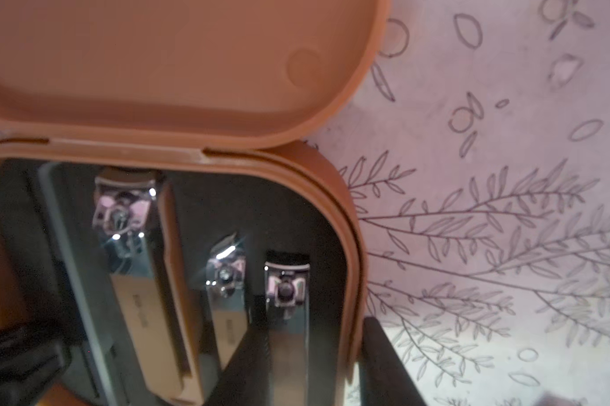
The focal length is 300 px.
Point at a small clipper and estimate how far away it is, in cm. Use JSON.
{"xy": [286, 278], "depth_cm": 8.2}
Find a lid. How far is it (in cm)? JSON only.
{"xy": [173, 27], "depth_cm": 6.8}
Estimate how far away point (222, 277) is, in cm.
8.5
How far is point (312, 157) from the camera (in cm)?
7.6
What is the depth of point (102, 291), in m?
0.090
